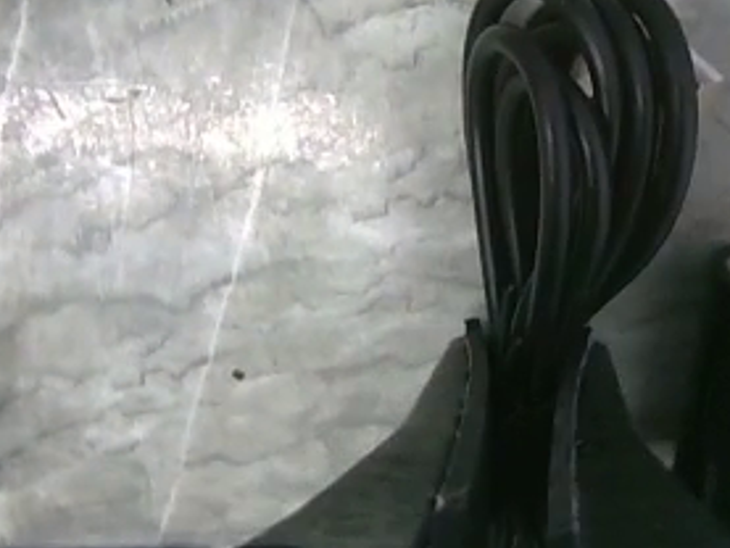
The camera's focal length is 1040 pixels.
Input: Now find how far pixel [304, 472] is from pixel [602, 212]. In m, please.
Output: 0.075
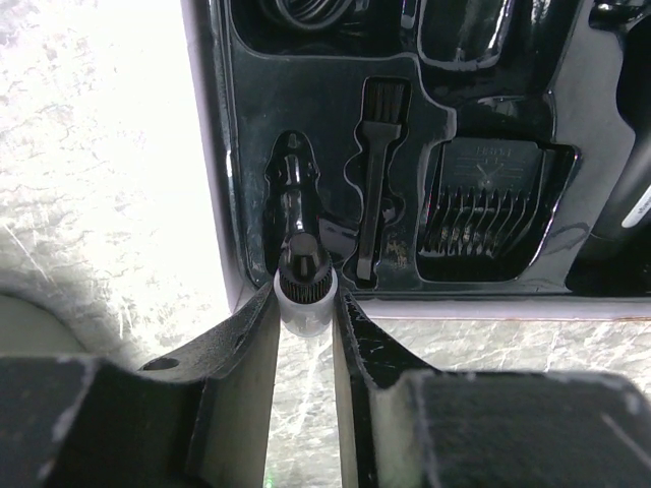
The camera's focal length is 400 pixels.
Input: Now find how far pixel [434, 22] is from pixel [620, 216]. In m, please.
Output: 0.107
